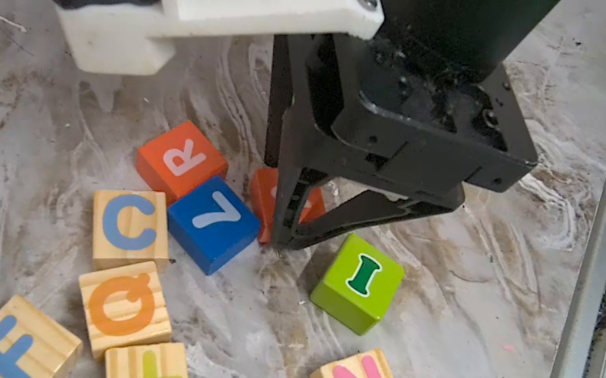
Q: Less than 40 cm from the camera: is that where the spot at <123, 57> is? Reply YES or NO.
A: YES
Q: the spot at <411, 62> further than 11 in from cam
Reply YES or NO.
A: NO
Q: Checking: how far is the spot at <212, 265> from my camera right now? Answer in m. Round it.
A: ~0.21 m
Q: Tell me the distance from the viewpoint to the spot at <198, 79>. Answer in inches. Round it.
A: ~11 in
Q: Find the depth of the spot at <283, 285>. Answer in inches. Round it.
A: ~9 in
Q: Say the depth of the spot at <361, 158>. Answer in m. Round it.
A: ~0.16 m
